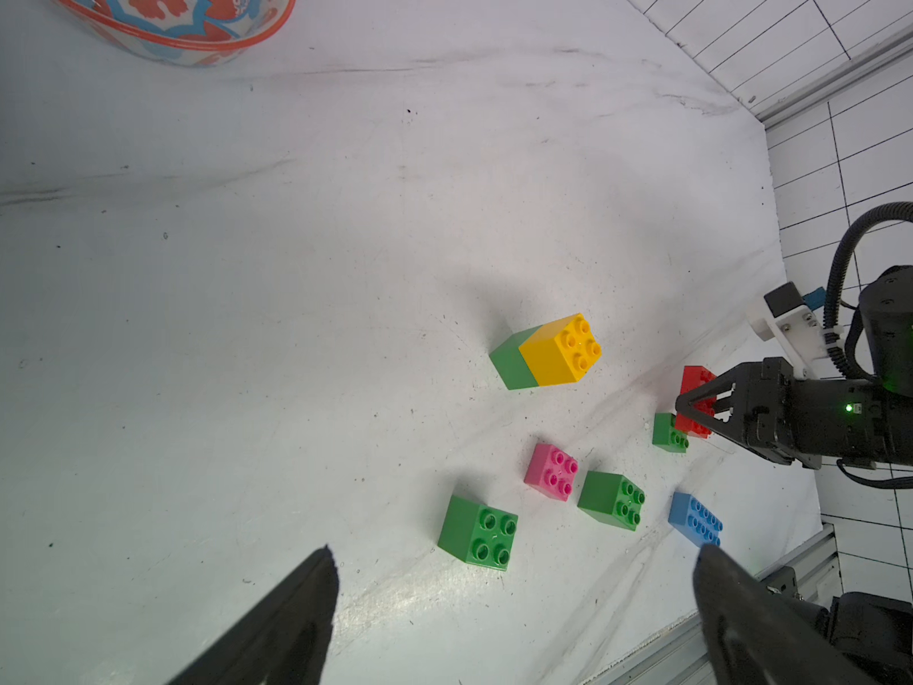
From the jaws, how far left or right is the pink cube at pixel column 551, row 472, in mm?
Right: 39 millimetres.
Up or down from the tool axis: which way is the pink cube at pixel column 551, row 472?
Down.
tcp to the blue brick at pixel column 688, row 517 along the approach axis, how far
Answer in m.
0.210 metres.
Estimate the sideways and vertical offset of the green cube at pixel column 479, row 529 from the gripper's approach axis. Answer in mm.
Left: 13 millimetres; down: 110 millimetres.
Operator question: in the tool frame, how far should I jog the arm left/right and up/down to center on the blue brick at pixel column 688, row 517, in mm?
Right: 190 millimetres; down: 233 millimetres.
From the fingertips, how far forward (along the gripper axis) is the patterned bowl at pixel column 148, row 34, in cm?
14.4 centimetres.
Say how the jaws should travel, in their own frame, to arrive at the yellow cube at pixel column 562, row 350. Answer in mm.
Right: 40 millimetres; down: 24 millimetres; forward: 151 millimetres.
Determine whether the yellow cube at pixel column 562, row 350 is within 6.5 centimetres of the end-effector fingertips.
No.
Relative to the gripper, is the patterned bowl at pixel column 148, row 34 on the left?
Yes.
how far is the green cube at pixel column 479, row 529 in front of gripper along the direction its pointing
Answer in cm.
9.8 centimetres.
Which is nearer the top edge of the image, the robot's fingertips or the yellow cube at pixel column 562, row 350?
The yellow cube at pixel column 562, row 350.
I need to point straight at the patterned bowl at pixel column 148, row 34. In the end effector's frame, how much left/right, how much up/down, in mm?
Left: 154 millimetres; up: 125 millimetres.
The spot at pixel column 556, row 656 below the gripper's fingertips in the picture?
Yes.
